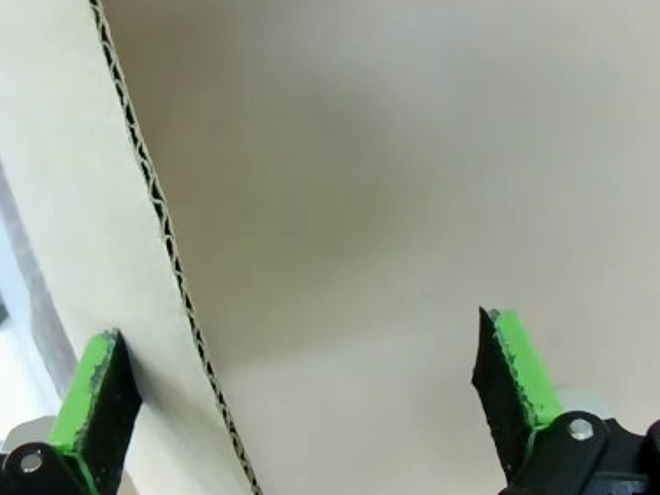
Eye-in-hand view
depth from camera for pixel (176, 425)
Roughly 0.146m.

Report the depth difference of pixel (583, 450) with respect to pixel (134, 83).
Roughly -0.188m.

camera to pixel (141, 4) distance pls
Roughly 0.272m.

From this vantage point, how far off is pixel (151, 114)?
Roughly 0.288m.

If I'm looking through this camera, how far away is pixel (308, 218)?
Roughly 0.306m.

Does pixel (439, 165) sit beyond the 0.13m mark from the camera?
Yes.

